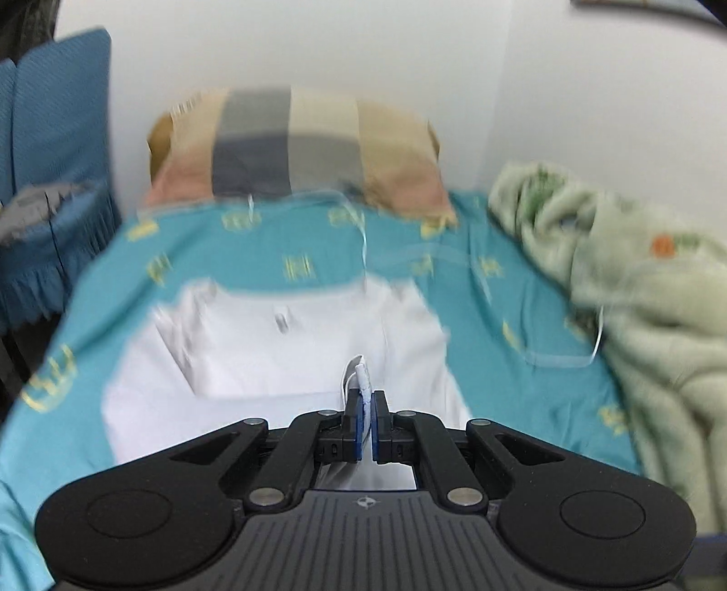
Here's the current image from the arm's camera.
### Which one is deeper in the image, the white garment @ <291, 346> or the point at <330, 192>?
point at <330, 192>

### Which one is deeper in the image, the point at <92, 437> or the point at <121, 241>?
point at <121, 241>

### Which one is deeper in the image, the point at <529, 550> or the point at <213, 409>?
point at <213, 409>

### Need depth of the point at <334, 281> from the camera. I need it in centimeters.
39.0

### What is the distance between the point at <121, 241> and the white garment @ <291, 346>, measured point to point in centimeters?
35.0

### Say the depth of the point at <616, 218>. I need it in centimeters.
40.3

### Give the 3D distance separating the point at <616, 218> and the point at <92, 437>. I need it in centimeters.
67.8

